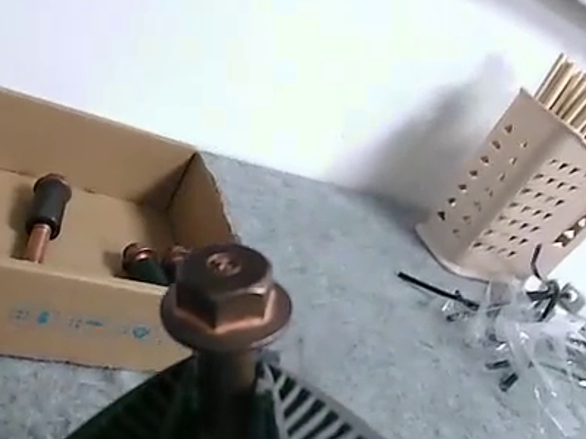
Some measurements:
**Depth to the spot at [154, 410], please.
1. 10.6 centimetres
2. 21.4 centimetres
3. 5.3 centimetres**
1. 10.6 centimetres

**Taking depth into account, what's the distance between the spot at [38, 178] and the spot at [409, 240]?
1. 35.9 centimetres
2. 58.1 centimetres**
1. 35.9 centimetres

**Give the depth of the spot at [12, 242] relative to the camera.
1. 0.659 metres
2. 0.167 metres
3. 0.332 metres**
3. 0.332 metres

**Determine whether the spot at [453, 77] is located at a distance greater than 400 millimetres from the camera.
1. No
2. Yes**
2. Yes

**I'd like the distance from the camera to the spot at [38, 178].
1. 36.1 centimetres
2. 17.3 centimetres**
1. 36.1 centimetres

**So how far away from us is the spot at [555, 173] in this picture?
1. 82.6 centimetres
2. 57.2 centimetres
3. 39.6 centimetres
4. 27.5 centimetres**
2. 57.2 centimetres

